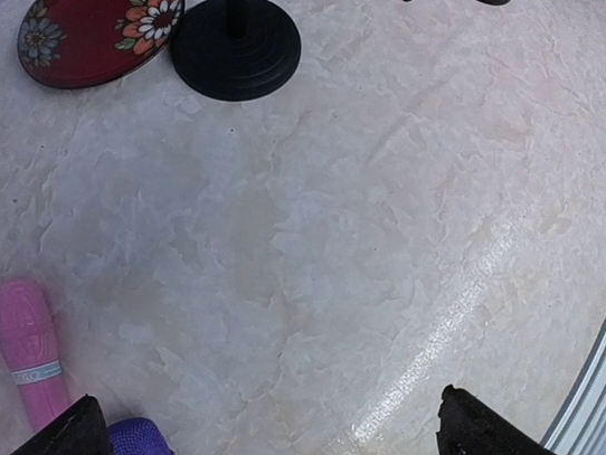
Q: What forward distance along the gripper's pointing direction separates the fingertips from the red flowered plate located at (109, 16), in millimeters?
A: About 299 mm.
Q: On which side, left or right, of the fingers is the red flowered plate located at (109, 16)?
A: Left.
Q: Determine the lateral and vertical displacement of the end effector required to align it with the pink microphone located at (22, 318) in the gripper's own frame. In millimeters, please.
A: 163 mm left / 66 mm down.
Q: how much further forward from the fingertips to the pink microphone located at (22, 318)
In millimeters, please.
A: About 110 mm.
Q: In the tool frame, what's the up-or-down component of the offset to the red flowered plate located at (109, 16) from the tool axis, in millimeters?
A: 123 mm up.
